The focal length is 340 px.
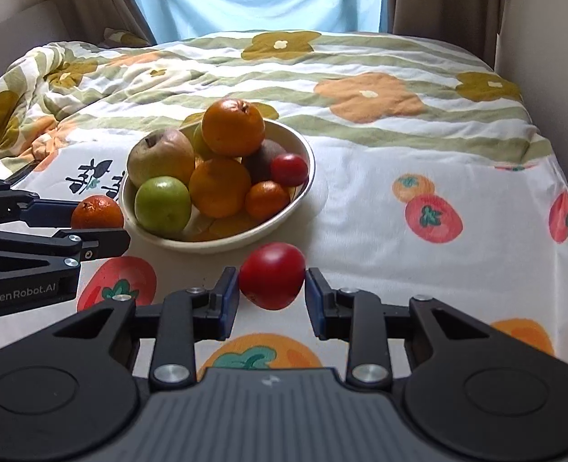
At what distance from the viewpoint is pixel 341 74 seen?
2.979ft

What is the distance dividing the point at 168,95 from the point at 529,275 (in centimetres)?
102.1

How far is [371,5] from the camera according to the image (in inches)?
50.03

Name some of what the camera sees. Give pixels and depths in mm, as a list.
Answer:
- red tomato [272,282]: 144 mm
- white cloth [423,171]: 352 mm
- cream bowl [301,191]: 297 mm

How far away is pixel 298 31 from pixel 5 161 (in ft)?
3.773

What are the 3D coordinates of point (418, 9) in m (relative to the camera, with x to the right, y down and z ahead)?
(0.578, -0.903, 1.101)

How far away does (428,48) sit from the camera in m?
0.995

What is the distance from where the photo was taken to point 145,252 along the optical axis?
1.006 ft

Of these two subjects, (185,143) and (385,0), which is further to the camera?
(385,0)

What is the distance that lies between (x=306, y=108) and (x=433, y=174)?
1.684 ft

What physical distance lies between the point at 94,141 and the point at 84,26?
1137mm

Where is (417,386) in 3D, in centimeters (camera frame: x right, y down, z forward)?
(2.4, 2.8, 5.3)

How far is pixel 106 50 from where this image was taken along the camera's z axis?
126.1 cm

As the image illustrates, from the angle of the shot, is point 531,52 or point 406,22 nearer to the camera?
point 531,52

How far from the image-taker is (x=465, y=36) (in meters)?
1.127

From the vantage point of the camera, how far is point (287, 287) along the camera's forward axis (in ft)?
0.477

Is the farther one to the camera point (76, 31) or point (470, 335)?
point (76, 31)

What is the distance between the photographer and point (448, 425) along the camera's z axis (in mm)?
41
